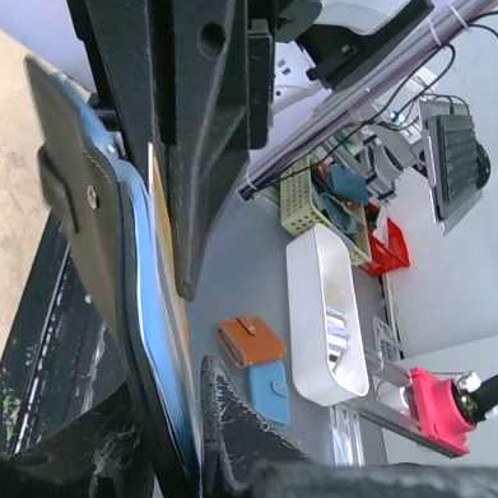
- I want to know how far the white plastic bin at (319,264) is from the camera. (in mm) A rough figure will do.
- roughly 879 millimeters
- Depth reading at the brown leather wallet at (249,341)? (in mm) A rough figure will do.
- roughly 734 millimeters
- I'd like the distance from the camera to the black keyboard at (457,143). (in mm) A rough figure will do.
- roughly 784 millimeters
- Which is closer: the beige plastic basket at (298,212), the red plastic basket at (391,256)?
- the beige plastic basket
